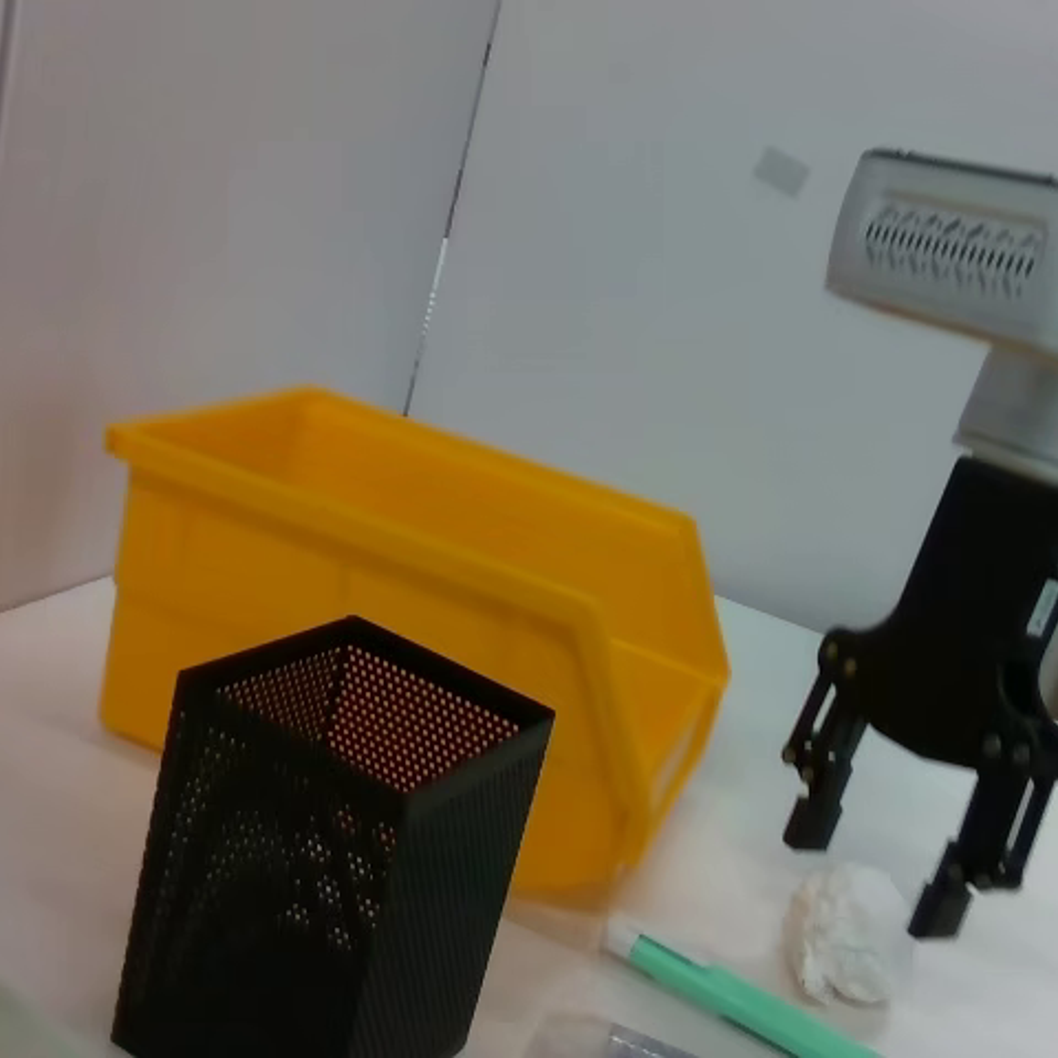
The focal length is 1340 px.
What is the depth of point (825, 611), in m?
0.862
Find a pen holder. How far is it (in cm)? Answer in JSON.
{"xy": [340, 805], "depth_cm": 30.8}
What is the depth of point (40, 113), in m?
0.494
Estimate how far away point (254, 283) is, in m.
0.671
